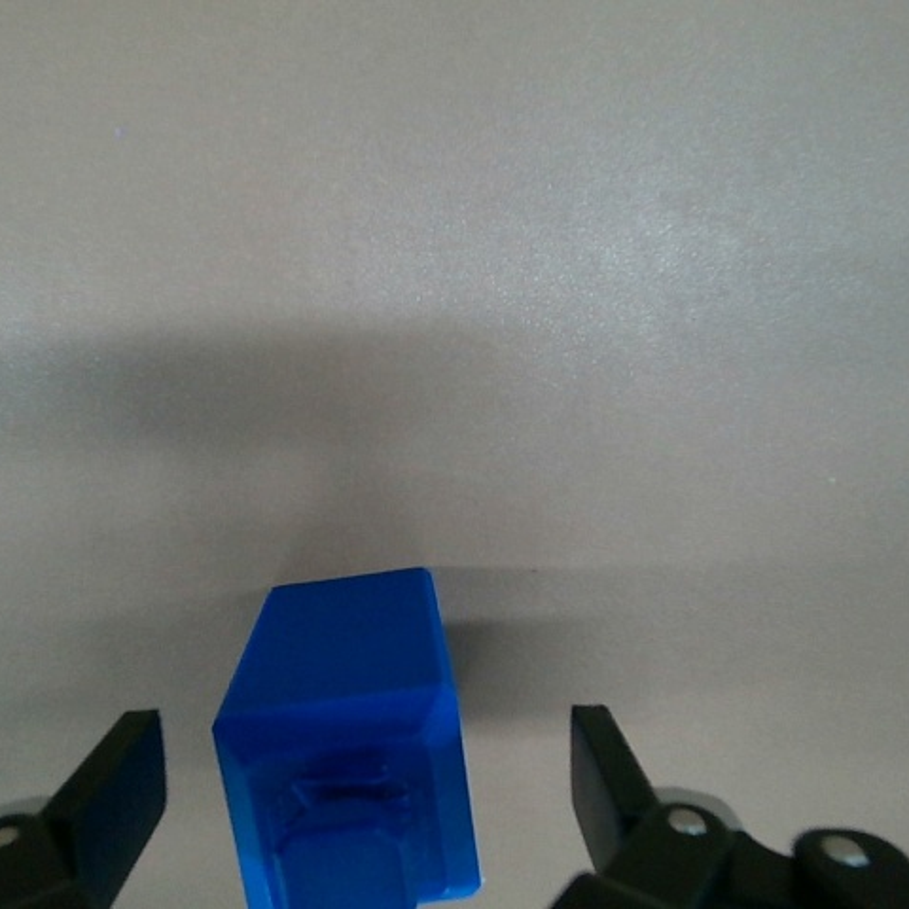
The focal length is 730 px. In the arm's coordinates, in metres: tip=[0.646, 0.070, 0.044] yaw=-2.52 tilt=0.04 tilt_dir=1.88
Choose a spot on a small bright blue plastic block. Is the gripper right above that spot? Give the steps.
Small bright blue plastic block: at (338, 730)
Where the gripper would land: (373, 706)
Gap right in the image ≈ -0.005 m
Gap up in the image ≈ 0.005 m, ignoring height (the point only appears below the landing spot because of the viewpoint)
Image right, in the arm's axes = (cos(yaw), sin(yaw)) = (cos(-2.52), sin(-2.52)) = (-0.813, -0.582)
Image up, in the arm's axes = (-sin(yaw), cos(yaw)) = (0.582, -0.813)
Move = gap right · image right + gap up · image up = -0.005 · (-0.813, -0.582) + 0.005 · (0.582, -0.813) = (0.007, -0.001) m
New position = tip + move = (0.646, 0.070) + (0.007, -0.001) = (0.653, 0.069) m
Length of the move = √(0.007² + (-0.001)²) = 0.007 m
Lined up (within 0.02 m)? 0.007 < 0.02, so yes
